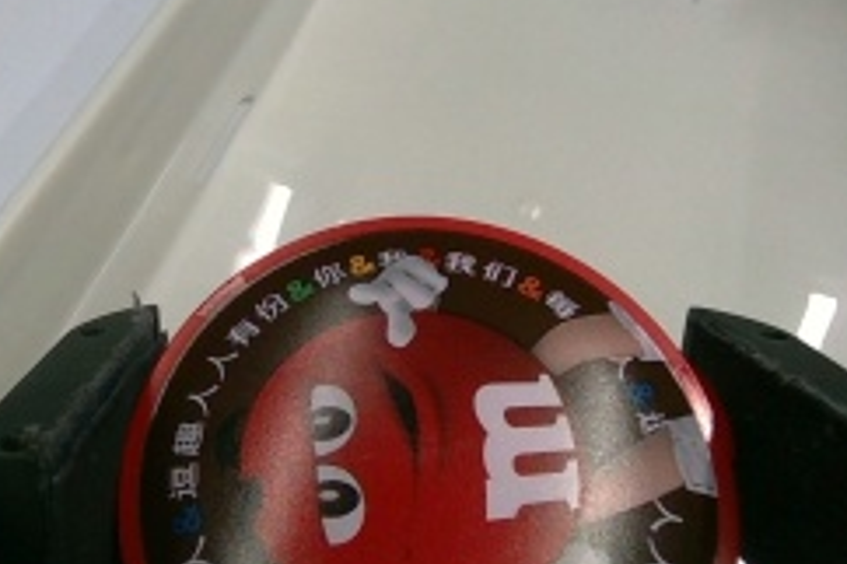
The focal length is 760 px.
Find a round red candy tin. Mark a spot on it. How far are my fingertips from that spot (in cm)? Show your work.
Where the fingertips would meet: at (418, 359), depth: about 11.4 cm
Round red candy tin: at (432, 544), depth: about 7.3 cm
Ahead = object depth - fingertip depth = 7.3 - 11.4 = -4.1 cm
Right of the fingertips: about -0.2 cm
Down from the fingertips: about 1.5 cm
Total distance = sqrt(ahead^2 + right^2 + down^2) = sqrt((-4.1)^2 + (-0.2)^2 + 1.5^2) = 4.4 cm
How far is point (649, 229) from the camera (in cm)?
19.6
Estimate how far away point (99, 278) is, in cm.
19.0
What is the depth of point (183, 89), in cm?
20.8
